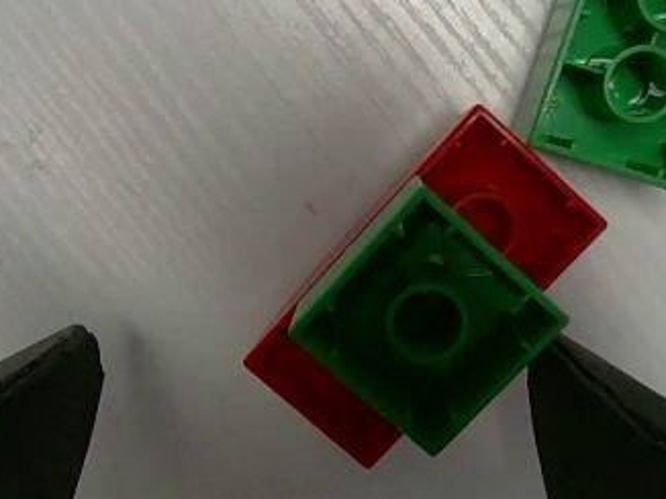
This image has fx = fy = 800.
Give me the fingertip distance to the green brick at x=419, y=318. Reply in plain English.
The green brick at x=419, y=318 is located 2.9 centimeters from the end effector's fingertips.
